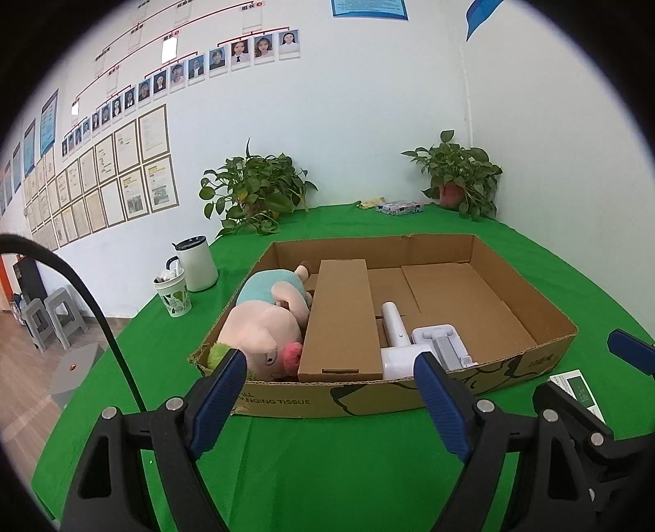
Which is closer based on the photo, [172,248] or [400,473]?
[400,473]

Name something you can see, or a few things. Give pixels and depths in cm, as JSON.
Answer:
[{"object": "plush pig", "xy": [266, 332], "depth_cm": 27.3}, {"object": "green bench", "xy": [328, 458], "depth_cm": 22.0}, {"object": "long brown box", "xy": [340, 315], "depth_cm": 32.6}, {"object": "cardboard tray", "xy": [528, 360], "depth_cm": 22.3}, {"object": "kettle", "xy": [199, 264], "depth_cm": 55.0}, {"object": "cup", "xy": [174, 293], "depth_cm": 45.7}]

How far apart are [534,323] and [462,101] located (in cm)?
138.8

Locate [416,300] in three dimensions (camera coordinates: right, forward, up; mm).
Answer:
(160, 456, -30)

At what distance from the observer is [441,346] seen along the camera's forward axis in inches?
12.42

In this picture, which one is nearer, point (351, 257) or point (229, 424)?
point (229, 424)

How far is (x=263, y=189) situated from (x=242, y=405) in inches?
39.06

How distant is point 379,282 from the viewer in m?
0.525

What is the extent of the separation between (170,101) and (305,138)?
0.985m

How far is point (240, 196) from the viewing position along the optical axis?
101.9 cm

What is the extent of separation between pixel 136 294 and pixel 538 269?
2.546 meters

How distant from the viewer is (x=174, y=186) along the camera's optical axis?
51.75 inches

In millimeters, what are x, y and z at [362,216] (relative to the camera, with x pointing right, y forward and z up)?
(138, 1074, 301)

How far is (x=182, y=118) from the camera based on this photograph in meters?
1.104

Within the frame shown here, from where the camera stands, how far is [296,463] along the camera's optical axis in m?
0.216

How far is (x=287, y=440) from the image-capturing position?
0.242m

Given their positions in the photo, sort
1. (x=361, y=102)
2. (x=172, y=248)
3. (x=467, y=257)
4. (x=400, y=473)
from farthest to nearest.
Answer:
1. (x=172, y=248)
2. (x=361, y=102)
3. (x=467, y=257)
4. (x=400, y=473)

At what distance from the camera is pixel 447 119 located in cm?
108.7
